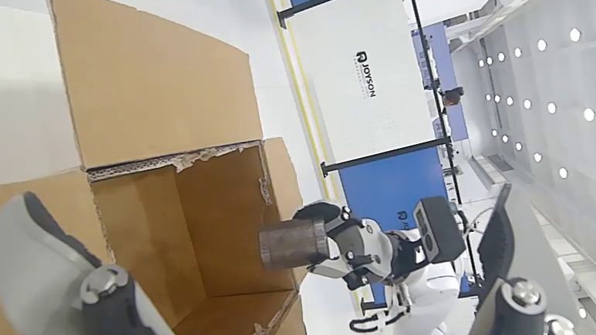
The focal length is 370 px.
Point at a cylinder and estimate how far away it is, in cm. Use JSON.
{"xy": [294, 243], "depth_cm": 37.6}
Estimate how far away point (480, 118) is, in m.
7.223
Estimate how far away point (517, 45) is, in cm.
687.8
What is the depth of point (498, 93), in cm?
704.9
